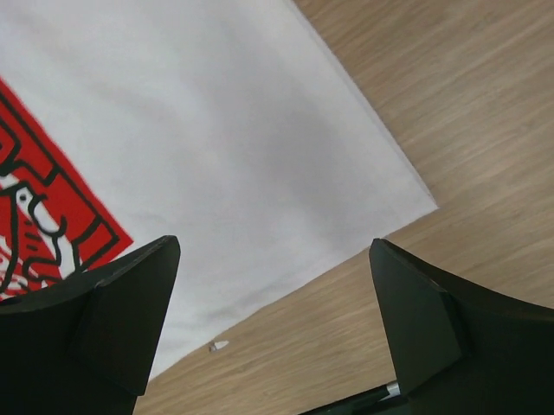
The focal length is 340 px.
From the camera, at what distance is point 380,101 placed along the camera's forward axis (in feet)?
0.738

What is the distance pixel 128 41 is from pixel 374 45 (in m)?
0.179

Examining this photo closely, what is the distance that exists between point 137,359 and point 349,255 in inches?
7.07

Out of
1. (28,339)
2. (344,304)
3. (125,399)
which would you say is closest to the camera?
(28,339)

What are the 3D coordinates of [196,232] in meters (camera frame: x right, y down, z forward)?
(-0.068, 0.021, 0.282)

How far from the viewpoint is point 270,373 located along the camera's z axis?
0.993 ft

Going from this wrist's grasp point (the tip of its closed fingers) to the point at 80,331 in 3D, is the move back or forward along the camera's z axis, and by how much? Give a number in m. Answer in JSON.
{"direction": "back", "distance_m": 0.072}

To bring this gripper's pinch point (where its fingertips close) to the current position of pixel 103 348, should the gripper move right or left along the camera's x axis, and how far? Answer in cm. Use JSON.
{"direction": "left", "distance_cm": 4.3}

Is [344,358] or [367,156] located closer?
[367,156]

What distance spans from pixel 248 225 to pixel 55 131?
0.607 ft

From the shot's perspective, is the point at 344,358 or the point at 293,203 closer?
the point at 293,203

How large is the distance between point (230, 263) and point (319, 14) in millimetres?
195

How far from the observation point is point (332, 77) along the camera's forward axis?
22.8 centimetres

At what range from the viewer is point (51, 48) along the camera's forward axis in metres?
0.268

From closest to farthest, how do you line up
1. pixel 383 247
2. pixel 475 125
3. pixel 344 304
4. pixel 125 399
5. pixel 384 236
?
pixel 125 399 < pixel 383 247 < pixel 475 125 < pixel 384 236 < pixel 344 304

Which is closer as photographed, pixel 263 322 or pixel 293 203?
pixel 293 203

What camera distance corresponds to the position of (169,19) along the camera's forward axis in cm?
24.2

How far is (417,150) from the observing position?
228 millimetres

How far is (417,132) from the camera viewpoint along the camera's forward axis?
0.225m

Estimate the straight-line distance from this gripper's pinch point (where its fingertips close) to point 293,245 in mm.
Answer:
118

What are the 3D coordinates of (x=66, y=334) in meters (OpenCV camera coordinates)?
(-0.046, 0.027, 0.072)

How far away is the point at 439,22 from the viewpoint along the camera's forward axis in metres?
0.206

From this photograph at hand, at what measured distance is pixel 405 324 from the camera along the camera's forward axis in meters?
0.110

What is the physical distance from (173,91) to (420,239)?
8.36 inches

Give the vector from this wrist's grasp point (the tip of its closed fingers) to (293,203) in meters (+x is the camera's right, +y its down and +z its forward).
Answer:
(0.014, -0.021, 0.107)

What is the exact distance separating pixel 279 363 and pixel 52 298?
0.254m

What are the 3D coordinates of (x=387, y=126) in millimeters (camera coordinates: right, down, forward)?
(74, -54, 228)
